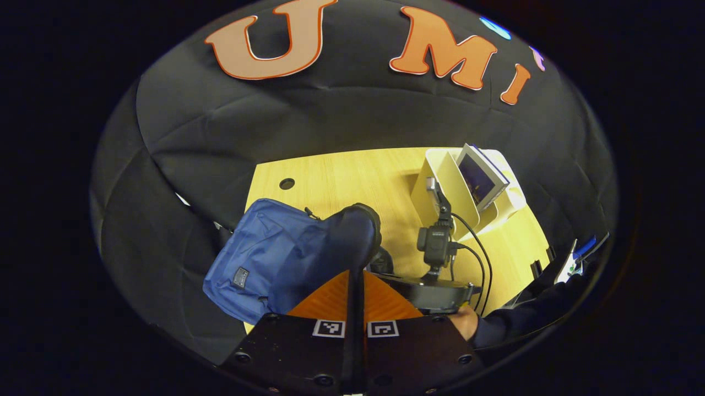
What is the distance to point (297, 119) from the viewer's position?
1.649ft

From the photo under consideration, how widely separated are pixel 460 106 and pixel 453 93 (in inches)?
3.90

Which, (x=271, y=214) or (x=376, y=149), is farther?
(x=376, y=149)

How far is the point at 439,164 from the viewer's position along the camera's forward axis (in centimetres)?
47.0

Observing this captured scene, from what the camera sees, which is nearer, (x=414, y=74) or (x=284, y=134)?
(x=414, y=74)

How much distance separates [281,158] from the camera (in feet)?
2.181

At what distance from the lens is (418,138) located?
2.218ft

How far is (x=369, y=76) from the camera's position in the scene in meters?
0.380

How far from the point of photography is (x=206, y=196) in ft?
1.856

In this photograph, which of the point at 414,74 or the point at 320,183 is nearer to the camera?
the point at 414,74

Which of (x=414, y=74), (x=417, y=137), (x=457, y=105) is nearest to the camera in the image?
(x=414, y=74)

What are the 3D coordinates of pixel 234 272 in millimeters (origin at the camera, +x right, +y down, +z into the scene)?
(-253, 172, 291)

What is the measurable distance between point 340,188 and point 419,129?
1.389 ft

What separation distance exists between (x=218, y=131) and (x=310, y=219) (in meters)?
0.475

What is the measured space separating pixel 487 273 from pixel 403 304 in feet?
1.647

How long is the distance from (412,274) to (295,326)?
40.7 cm

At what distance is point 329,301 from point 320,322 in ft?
0.089

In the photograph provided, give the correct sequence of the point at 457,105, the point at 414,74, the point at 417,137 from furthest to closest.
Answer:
the point at 417,137 > the point at 457,105 > the point at 414,74

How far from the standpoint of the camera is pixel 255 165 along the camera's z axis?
663 millimetres

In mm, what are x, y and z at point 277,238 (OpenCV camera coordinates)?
(-166, 92, 363)

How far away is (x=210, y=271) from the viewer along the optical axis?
0.876 feet

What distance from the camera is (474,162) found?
361 millimetres

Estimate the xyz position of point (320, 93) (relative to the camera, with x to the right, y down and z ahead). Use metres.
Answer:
(-0.094, -0.369, 0.424)
